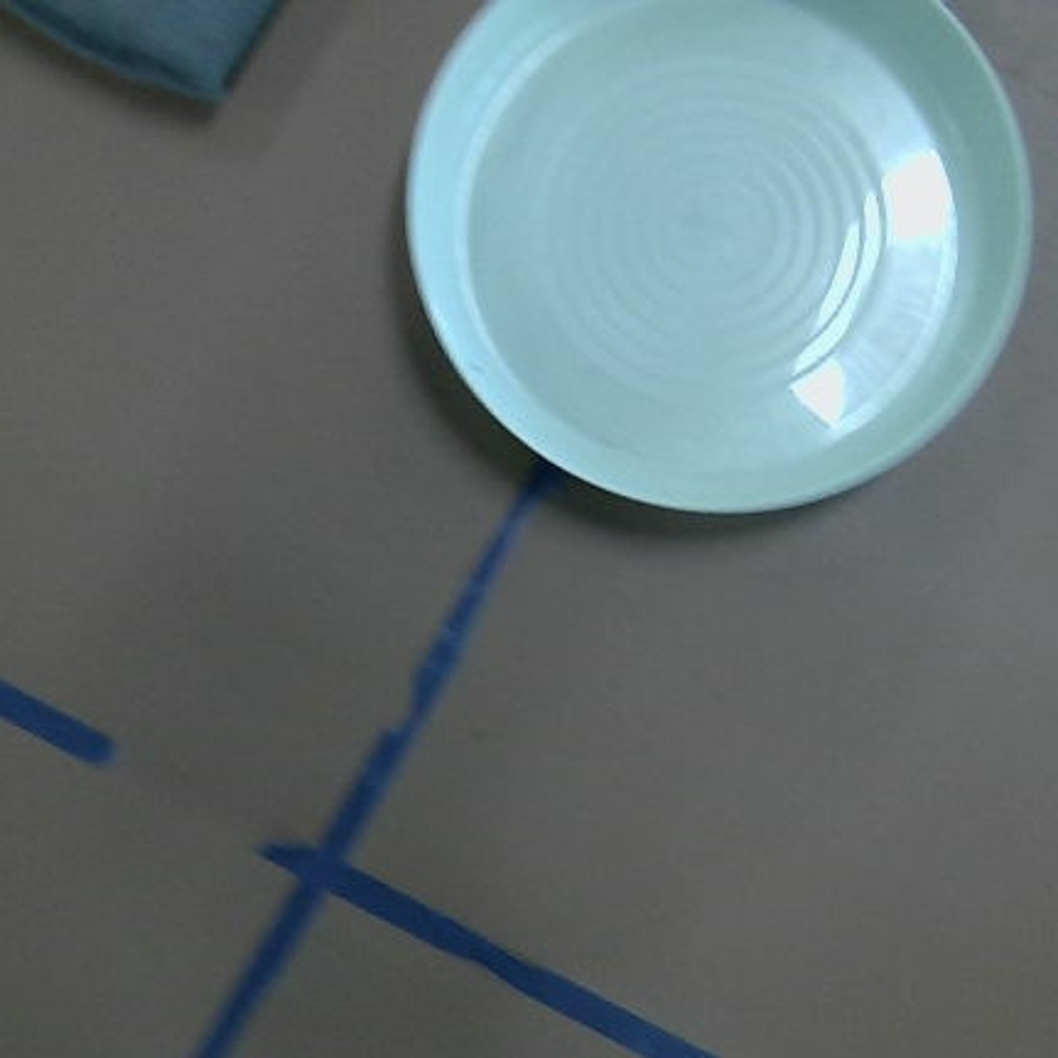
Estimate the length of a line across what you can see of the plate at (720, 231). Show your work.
Real size ~ 18.7 cm
Opposite edges: (411, 256), (1027, 256)
Size in the image = 1027 - 411 = 616 px
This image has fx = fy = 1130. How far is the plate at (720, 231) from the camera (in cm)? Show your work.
Distance = focal length * real size / size in the image = 1130 * 18.7 / 616 = 34.3 cm
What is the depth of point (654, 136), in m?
0.353
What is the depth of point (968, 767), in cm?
34.9
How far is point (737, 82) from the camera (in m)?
0.355
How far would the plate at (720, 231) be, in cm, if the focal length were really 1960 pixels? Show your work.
Distance = focal length * real size / size in the image = 1960 * 18.7 / 616 = 59.5 cm
